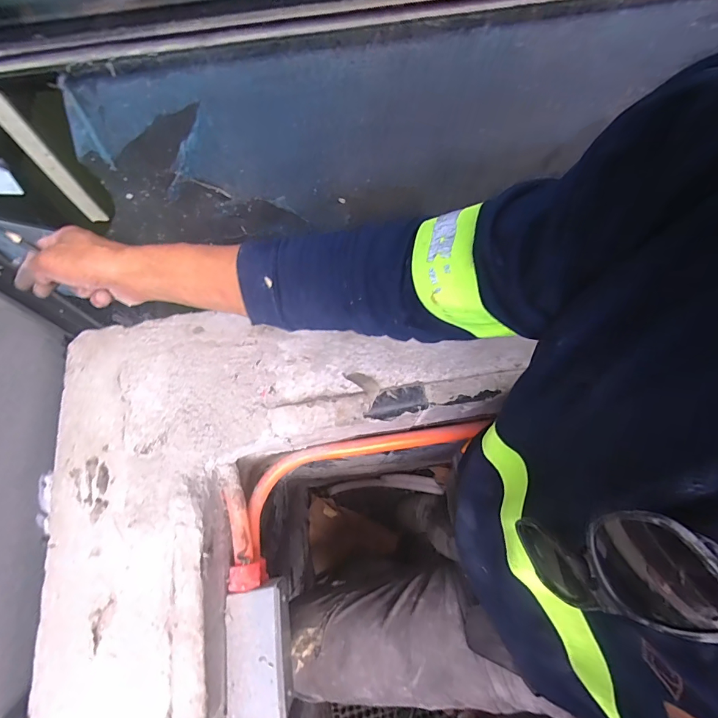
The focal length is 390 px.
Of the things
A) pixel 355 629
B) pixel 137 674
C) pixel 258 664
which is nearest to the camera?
pixel 137 674

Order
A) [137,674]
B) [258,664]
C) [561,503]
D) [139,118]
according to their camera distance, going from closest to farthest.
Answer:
[561,503] < [137,674] < [258,664] < [139,118]

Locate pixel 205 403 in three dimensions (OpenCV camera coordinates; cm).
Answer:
(-16.3, 4.7, 40.5)

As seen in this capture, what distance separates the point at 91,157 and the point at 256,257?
13.08 inches

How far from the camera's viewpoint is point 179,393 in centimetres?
40.8

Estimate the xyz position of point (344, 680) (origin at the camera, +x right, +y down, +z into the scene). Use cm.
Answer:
(-2.0, 38.7, 48.3)

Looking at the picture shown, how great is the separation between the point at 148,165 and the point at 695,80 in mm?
566

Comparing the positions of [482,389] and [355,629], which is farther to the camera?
[355,629]

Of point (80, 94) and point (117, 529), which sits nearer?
point (117, 529)

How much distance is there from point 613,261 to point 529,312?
56mm

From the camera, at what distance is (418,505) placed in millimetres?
1394

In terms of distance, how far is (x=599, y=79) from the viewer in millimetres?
515

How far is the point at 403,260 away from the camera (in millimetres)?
310

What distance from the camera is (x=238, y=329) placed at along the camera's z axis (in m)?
0.432

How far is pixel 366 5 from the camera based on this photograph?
388 millimetres

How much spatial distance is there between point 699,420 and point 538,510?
0.127 m

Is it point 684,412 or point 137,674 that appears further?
point 137,674

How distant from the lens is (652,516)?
16.5 centimetres

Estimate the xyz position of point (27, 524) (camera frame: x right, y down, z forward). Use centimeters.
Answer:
(-32.1, 16.0, 36.4)

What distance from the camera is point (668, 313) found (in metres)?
0.181

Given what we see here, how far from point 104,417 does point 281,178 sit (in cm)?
40.3

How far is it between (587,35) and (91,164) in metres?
0.625

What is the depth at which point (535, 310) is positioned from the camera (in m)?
0.237
